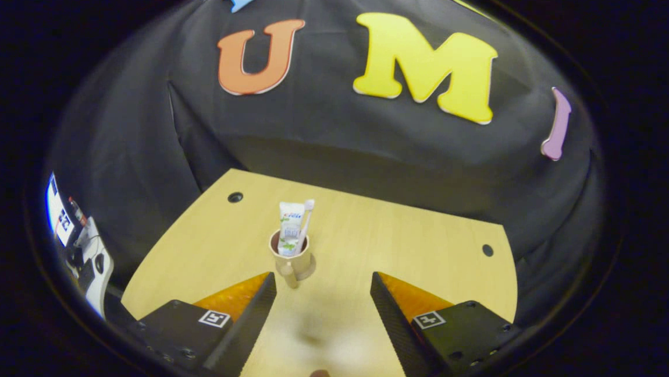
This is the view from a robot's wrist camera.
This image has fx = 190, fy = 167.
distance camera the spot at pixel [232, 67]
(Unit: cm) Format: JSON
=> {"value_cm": 38.1}
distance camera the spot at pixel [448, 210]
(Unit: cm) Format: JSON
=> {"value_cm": 54.2}
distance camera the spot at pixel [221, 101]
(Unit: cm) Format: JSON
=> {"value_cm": 45.8}
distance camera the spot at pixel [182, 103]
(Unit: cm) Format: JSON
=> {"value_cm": 49.2}
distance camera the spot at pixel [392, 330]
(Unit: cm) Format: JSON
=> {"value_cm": 7.6}
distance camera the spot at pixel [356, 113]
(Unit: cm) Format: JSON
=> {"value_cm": 41.2}
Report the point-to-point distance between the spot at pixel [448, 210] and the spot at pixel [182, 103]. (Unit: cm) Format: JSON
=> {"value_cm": 111.0}
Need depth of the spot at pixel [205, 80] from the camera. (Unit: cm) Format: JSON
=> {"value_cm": 40.9}
